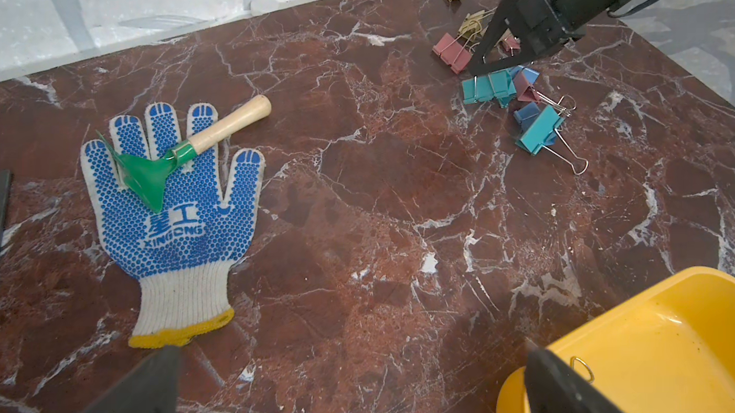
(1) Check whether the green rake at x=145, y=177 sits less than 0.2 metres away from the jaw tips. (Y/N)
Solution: N
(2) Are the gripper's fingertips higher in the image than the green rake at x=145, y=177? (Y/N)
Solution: N
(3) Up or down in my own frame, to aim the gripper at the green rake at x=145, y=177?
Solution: down
